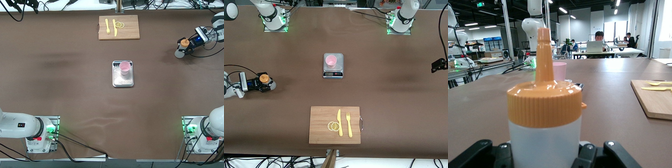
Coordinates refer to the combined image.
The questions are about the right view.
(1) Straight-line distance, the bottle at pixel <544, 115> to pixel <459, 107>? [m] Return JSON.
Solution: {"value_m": 0.53}
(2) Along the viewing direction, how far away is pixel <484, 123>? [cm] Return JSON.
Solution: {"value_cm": 36}
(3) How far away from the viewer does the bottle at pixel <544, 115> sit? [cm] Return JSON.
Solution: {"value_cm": 8}
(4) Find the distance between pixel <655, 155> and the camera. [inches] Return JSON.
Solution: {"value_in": 9}
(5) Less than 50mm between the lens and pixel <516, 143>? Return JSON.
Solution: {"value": false}
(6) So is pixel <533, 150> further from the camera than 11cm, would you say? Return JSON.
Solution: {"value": false}
